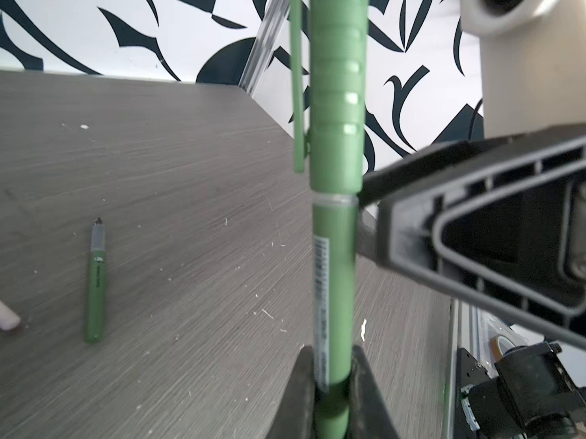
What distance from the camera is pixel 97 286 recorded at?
26.6 centimetres

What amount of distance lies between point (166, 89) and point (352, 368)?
607mm

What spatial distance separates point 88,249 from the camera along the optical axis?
11.42 inches

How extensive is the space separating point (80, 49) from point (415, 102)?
62.4 cm

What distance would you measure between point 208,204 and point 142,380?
218 millimetres

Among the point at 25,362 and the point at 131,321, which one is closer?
the point at 25,362

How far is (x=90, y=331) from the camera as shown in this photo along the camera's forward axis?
0.24 meters

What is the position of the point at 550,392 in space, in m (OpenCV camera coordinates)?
(0.295, 0.187, 0.270)

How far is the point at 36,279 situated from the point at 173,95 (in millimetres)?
401

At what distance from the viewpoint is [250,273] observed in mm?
360

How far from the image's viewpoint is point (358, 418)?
0.208 feet

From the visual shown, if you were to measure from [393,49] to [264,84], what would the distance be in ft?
1.17

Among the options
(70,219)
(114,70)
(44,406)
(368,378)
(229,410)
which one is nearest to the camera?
(368,378)

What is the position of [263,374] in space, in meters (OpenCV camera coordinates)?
(-0.029, 0.151, 0.285)

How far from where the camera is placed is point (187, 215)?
37.2 centimetres

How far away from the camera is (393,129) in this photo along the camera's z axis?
0.61m

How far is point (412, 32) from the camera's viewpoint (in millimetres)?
531

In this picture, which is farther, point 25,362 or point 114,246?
point 114,246

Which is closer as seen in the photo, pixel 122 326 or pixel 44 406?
pixel 44 406

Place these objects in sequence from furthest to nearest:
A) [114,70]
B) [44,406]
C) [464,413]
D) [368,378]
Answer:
[114,70], [464,413], [44,406], [368,378]

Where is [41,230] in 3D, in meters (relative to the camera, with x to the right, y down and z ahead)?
(-0.233, 0.010, 0.281)

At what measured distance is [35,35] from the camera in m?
0.41

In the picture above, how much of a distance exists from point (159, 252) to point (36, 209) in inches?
4.41
